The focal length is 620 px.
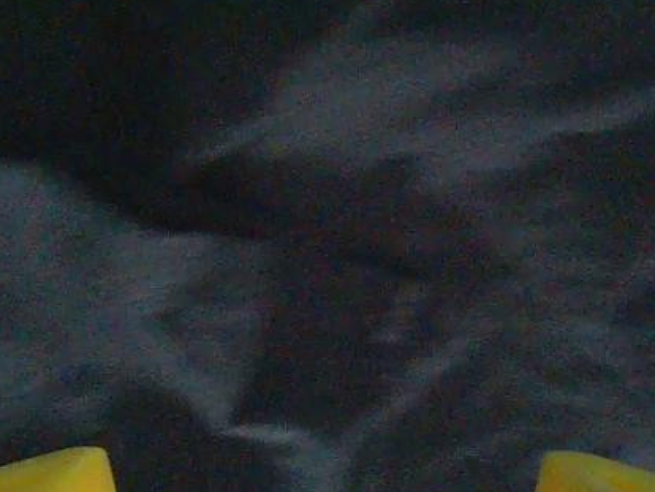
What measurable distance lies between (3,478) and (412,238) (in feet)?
0.498

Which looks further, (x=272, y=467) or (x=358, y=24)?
(x=272, y=467)

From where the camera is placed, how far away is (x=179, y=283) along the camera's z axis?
0.611 feet

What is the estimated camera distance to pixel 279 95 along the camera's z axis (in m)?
0.179

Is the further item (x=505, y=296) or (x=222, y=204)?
(x=505, y=296)

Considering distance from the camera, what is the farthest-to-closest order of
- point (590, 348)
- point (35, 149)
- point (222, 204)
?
point (590, 348), point (222, 204), point (35, 149)

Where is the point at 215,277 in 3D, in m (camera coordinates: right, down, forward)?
(-0.034, 0.010, 0.189)

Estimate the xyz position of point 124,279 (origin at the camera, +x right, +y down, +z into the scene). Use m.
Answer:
(-0.060, 0.010, 0.181)

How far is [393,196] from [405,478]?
0.112 m

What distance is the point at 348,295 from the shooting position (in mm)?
206

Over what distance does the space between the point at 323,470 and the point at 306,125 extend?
12.3 centimetres

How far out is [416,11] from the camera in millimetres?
185

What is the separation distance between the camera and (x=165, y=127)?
170 mm

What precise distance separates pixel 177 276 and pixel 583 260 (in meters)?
0.151

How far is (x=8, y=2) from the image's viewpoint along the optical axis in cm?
15.1

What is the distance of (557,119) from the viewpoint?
0.213m

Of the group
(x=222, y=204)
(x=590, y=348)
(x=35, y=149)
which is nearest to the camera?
(x=35, y=149)

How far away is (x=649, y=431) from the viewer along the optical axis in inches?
10.85

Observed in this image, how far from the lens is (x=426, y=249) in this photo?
8.31 inches

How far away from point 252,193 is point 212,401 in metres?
0.070

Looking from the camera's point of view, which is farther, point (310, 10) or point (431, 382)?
point (431, 382)

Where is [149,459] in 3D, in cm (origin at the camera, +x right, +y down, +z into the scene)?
(-5.8, 7.0, 19.8)

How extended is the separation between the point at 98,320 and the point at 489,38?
0.487ft
